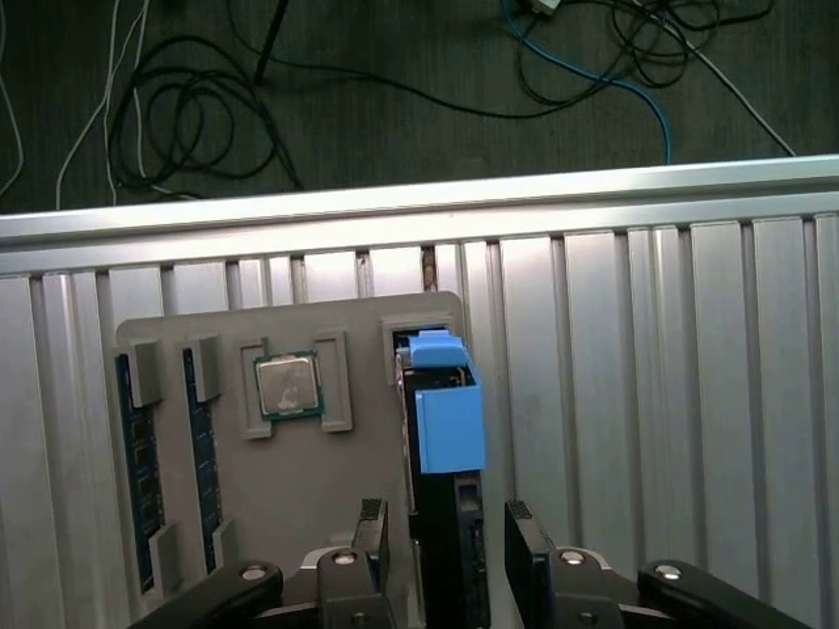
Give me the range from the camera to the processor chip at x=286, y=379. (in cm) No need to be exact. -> That's 30 cm.
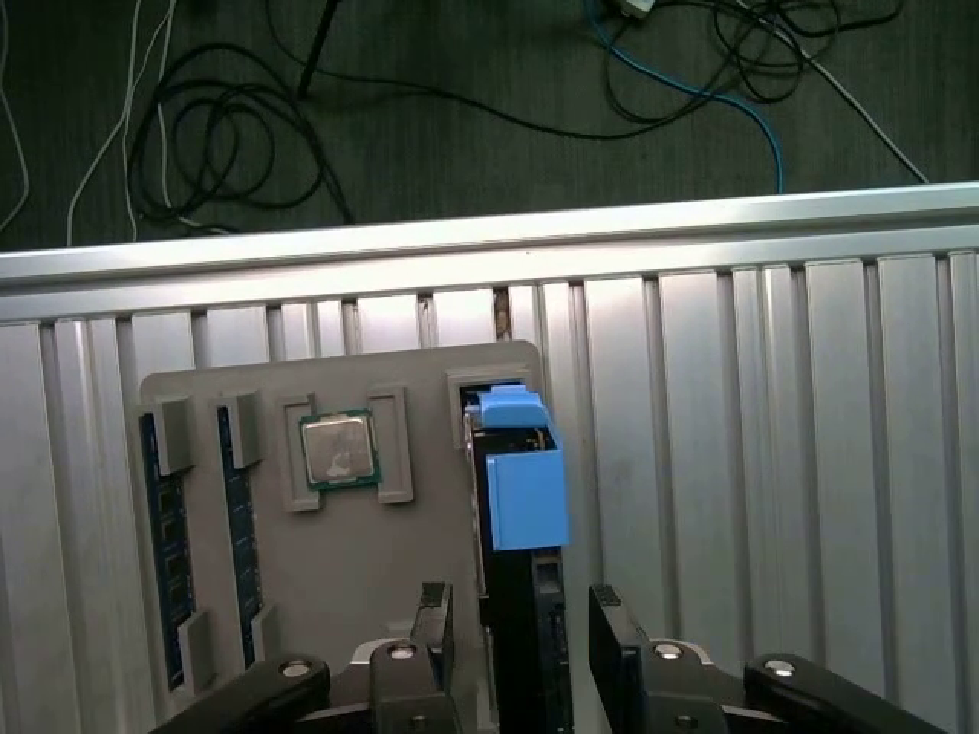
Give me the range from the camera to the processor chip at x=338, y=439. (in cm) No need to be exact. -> That's 30 cm.
